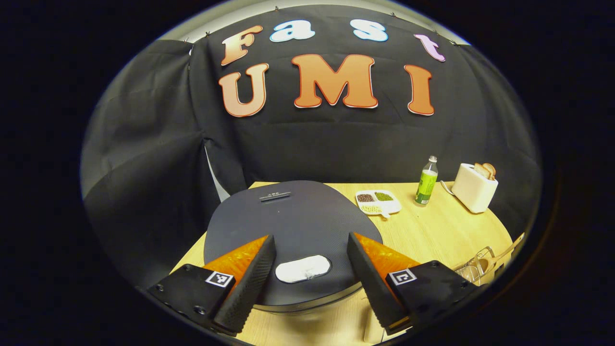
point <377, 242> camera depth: 4.6 inches
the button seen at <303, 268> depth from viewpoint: 4.9 inches
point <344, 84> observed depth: 21.6 inches
